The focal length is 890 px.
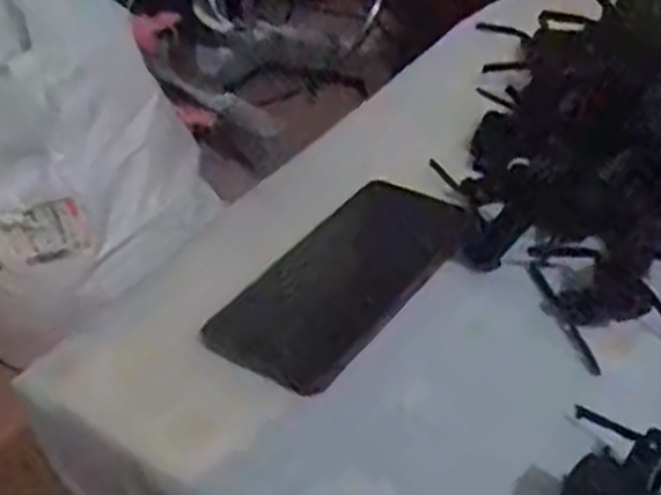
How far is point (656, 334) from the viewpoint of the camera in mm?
453

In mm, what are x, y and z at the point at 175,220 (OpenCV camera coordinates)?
(-197, -35, 1137)

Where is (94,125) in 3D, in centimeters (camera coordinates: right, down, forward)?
(-26.1, -13.5, 99.3)

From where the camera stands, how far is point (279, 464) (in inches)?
15.91

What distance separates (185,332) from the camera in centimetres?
45.9

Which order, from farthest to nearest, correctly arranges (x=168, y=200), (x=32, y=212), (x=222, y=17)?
(x=222, y=17), (x=168, y=200), (x=32, y=212)

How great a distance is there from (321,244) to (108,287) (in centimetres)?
64.6

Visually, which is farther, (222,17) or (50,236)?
(222,17)

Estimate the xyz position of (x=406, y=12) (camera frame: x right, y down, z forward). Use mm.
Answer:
(145, -446, 1684)

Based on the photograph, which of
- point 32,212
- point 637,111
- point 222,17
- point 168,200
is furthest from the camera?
point 222,17

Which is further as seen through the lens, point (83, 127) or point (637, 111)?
point (83, 127)

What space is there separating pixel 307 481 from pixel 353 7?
1.516 meters

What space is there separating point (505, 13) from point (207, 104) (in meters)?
0.893

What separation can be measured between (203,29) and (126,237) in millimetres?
556

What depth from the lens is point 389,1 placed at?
1673 mm

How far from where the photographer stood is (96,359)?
45.4 centimetres

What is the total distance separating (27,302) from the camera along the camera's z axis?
42.04 inches

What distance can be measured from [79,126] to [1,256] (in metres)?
0.171

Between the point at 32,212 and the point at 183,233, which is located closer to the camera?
the point at 32,212

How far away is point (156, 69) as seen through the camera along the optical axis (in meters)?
1.497

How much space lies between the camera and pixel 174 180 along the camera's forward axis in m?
1.136

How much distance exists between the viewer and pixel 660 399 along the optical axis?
427 millimetres

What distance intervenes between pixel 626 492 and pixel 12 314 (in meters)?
0.875
